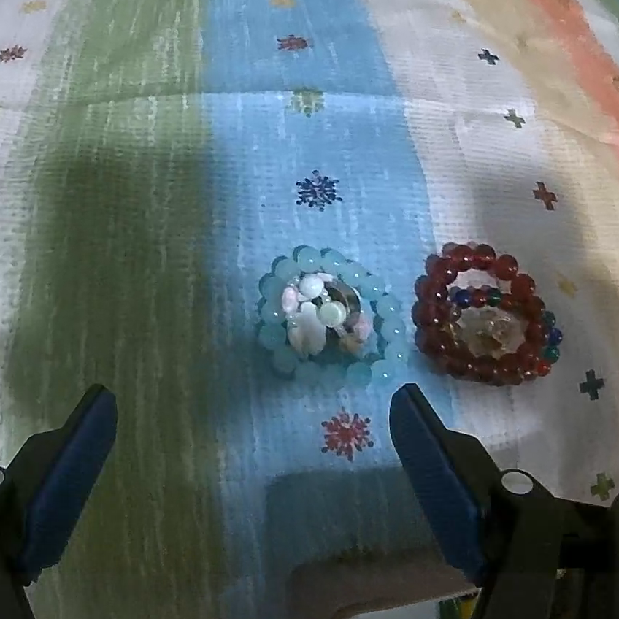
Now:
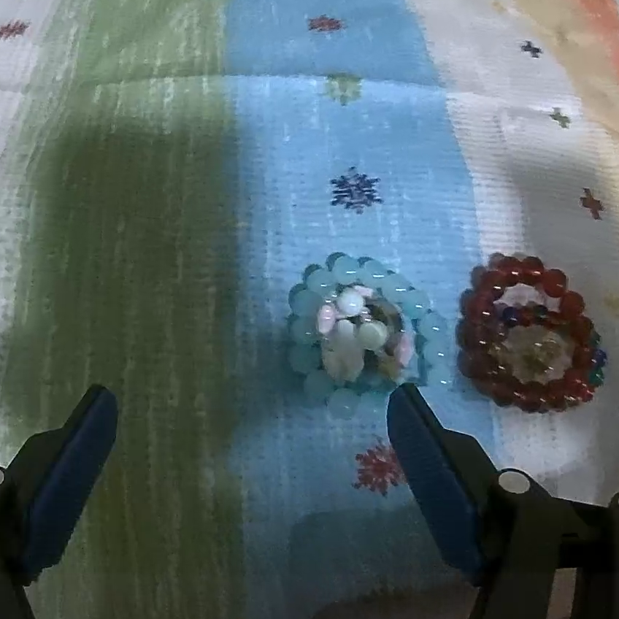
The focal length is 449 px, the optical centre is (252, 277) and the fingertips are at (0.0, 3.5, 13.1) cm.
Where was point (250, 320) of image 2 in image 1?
[225, 303]
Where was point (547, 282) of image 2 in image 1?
[499, 267]
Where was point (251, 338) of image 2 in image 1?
[226, 319]
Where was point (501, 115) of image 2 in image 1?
[456, 119]
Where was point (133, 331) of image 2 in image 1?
[124, 313]
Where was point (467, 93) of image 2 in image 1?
[423, 100]
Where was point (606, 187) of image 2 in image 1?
[560, 180]
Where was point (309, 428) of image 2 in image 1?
[279, 397]
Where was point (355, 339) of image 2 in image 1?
[317, 318]
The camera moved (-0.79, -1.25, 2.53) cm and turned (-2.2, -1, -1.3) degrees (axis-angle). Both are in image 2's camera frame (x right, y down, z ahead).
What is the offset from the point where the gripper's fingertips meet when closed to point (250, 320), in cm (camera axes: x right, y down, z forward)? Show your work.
Match in image 1: (225, 303)
Lens distortion: small
Corrected for the turn = (225, 303) rotated by (2.2, 1, 1.3) degrees = (233, 285)
Disparity in y = 285 - 320 = -35 px
Pixels from centre = 285 - 277 = 8 px
Depth = (focal length · move down - pixels from centre · move ahead) / disparity = (449 · (-1.25) - 8 · 2.53) / (-35) = (-561.25 - 20.24) / (-35) = -581.49 / (-35) = 16.6 cm
Right of the camera = (x - centre x) · depth / focal length = (250 - 252) · 16.6 / 449 = -0.1 cm
Down from the camera = (y - centre y) · depth / focal length = (320 - 277) · 16.6 / 449 = 1.6 cm
Offset = (right, down, depth) - fingertips = (-0.1, 1.6, 16.6) - (0.0, 3.5, 13.1) = (-0.1, -1.9, 3.5) cm
Between the fingers? no
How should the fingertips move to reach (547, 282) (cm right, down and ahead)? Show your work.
Match in image 1: (499, 267)
Lens distortion: too large to triangulate
Depth by eye ≈ 17.7 cm
Right of the camera ≈ 13.8 cm
Down from the camera ≈ 0.2 cm
Offset = (right, down, depth) - fingertips = (13.8, 0.2, 17.7) - (0.0, 3.5, 13.1) = (13.8, -3.3, 4.6) cm
Between the fingers? no
